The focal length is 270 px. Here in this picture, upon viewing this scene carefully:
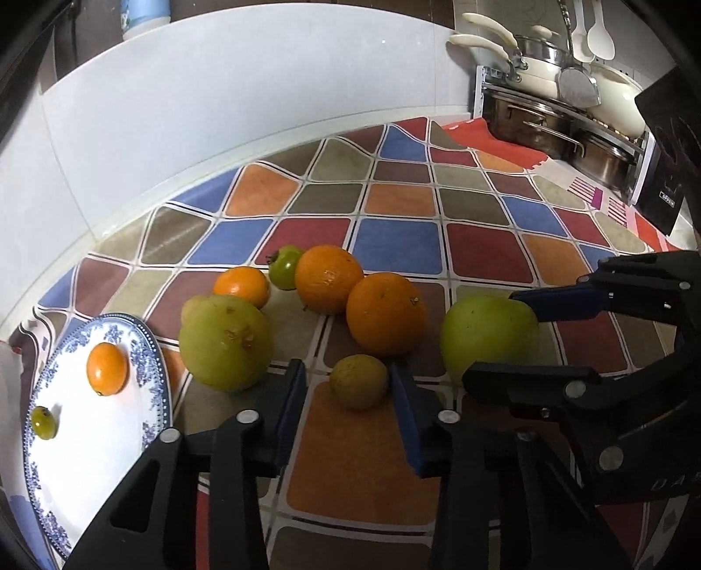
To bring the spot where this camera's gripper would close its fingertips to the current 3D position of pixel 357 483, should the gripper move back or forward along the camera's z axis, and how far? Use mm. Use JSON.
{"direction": "back", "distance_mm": 30}

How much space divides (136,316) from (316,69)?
350mm

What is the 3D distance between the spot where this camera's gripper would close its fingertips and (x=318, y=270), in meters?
0.054

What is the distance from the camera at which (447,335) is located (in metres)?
0.117

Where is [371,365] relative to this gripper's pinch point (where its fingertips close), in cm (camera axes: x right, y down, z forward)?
(1.1, -0.4, -1.2)

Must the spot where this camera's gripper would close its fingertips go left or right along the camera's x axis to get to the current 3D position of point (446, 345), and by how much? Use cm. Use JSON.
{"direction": "right", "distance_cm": 4.6}

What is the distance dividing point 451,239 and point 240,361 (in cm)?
18.3

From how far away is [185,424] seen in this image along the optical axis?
121 mm

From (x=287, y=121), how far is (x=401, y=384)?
1.088 feet

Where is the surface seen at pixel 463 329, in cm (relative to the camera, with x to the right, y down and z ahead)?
(5.1, 1.4, 11.0)

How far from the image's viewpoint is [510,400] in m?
0.076

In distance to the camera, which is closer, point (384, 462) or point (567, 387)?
point (567, 387)

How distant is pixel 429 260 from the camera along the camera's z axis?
0.194 metres

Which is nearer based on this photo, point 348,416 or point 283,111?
point 348,416

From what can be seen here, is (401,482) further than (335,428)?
No

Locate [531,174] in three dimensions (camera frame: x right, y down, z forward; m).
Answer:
(0.271, -0.182, 0.298)

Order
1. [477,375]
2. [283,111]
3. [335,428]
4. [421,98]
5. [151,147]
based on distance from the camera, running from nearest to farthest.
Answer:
[477,375] < [335,428] < [151,147] < [283,111] < [421,98]

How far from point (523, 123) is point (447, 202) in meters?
0.370

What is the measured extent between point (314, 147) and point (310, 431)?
0.308 meters

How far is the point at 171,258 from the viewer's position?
0.228 metres

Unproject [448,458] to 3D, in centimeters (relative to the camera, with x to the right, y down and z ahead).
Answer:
(3.0, 4.7, 6.5)

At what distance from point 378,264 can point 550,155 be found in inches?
20.88

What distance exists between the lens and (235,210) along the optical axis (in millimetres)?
267

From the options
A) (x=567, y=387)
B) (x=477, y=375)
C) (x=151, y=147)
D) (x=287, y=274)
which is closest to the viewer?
(x=567, y=387)

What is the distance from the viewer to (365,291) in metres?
0.130

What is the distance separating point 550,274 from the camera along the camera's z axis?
17.5cm

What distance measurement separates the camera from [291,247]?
6.96 inches
